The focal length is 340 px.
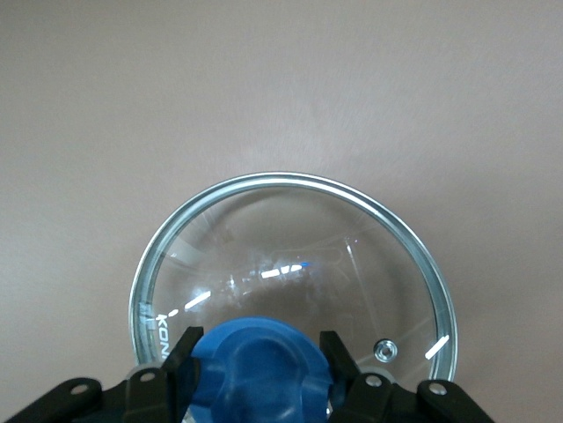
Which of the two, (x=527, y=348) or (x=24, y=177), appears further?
(x=24, y=177)

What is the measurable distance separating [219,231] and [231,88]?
0.09 meters

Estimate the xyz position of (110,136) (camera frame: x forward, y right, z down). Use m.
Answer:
(0.231, -0.118, -0.054)

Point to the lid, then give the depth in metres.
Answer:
(290, 256), 0.210 metres

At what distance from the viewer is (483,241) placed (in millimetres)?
215

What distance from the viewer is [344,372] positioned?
0.387 ft

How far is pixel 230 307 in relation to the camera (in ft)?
0.70

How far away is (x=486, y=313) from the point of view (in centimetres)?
21.8

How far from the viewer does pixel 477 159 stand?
211mm

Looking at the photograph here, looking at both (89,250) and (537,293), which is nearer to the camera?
(537,293)

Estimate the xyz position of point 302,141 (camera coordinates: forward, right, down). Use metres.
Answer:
(0.219, 0.012, -0.047)

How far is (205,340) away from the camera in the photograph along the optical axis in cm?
13.6

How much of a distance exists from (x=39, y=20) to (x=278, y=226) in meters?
0.21

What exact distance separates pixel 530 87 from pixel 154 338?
10.87 inches

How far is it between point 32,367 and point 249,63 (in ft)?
0.88

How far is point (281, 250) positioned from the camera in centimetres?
21.0

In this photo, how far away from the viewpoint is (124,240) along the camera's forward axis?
0.24 metres

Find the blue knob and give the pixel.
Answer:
(259,365)
